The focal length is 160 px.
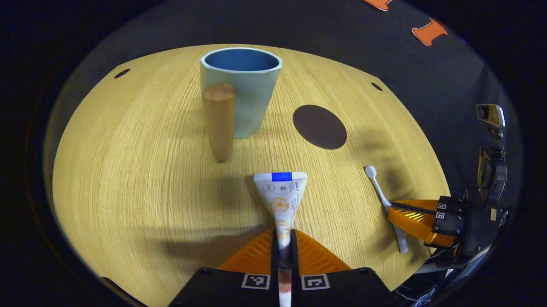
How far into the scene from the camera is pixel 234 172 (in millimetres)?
174

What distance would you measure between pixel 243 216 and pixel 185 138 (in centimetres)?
13.5

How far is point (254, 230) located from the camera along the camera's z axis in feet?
0.47

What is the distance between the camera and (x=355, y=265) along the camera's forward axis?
13.7 centimetres

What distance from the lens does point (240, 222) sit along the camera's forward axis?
14.6 cm

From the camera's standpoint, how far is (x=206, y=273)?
6.0cm

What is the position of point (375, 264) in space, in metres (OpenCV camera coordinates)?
(0.150, 0.181, 0.140)

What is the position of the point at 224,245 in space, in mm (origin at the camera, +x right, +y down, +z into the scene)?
(-51, 103, 129)

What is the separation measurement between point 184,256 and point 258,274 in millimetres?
104

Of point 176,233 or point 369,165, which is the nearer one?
point 176,233

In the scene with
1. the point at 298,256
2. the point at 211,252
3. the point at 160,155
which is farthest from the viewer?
the point at 160,155

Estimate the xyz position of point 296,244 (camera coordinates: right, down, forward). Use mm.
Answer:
(17, 79, 102)

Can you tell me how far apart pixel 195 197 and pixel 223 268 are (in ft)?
0.33

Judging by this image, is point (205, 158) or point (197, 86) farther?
point (197, 86)

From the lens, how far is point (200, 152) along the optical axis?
7.06 inches

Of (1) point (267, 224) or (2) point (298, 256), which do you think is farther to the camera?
(1) point (267, 224)

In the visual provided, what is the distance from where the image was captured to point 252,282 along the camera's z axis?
0.179 feet

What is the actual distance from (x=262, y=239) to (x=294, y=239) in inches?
1.02

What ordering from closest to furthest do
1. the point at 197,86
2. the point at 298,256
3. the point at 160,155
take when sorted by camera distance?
1. the point at 298,256
2. the point at 160,155
3. the point at 197,86

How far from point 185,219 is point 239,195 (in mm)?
69

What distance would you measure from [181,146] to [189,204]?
8.4 cm

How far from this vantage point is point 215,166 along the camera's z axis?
0.567 feet

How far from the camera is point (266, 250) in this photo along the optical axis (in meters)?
0.09
